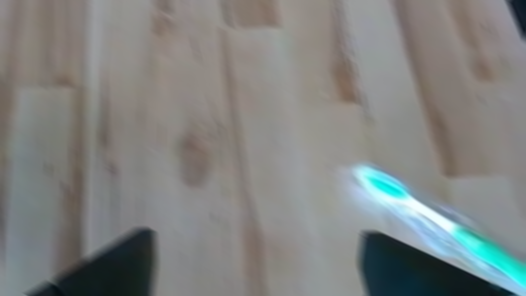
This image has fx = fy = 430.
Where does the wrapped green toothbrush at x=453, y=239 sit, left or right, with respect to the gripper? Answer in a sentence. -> It's right for the wrapped green toothbrush at x=453, y=239.
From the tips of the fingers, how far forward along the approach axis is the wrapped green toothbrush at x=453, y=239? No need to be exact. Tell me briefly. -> 130 mm more.
